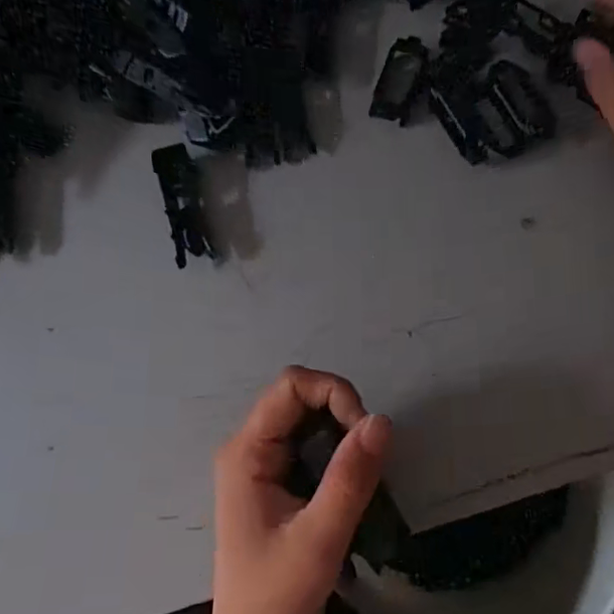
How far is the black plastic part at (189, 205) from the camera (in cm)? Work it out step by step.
Opposite edges: (170, 145), (198, 256)
True size: about 6.2 cm
Size in pixels = sqrt((198 - 170)^2 + (256 - 145)^2) = 114 px
Focal length: about 560 px
Depth = focal length * true size / size in pixels = 560 * 6.2 / 114 = 30.5 cm
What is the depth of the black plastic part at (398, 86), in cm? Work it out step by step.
Opposite edges: (418, 37), (386, 120)
True size: about 5.0 cm
Size in pixels = sqrt((418 - 386)^2 + (120 - 37)^2) = 89 px
Depth = focal length * true size / size in pixels = 560 * 5.0 / 89 = 31.5 cm
